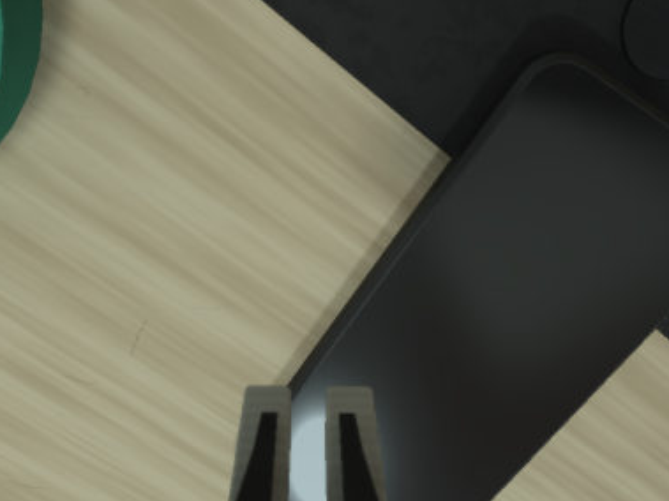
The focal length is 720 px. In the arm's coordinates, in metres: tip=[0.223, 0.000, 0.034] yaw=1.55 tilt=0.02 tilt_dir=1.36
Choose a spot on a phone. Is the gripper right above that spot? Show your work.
Phone: pixel (518, 291)
Going straight down, the gripper lands at: (303, 224)
Gap right in the image ≈ 0.053 m
Gap up in the image ≈ -0.015 m
Image right, in the arm's axes = (cos(yaw), sin(yaw)) = (cos(1.55), sin(1.55)) = (0.021, 1.000)
Image up, in the arm's axes = (-sin(yaw), cos(yaw)) = (-1.000, 0.021)
Move = gap right × image right + gap up × image up = 0.053 × (0.021, 1.000) + (-0.015) × (-1.000, 0.021) = (0.016, 0.053) m
New position = tip + move = (0.223, 0.000) + (0.016, 0.053) = (0.239, 0.053) m
Length of the move = √(0.016² + 0.053²) = 0.055 m
Lined up (within 0.02 m)? 0.055 ≥ 0.02, so no
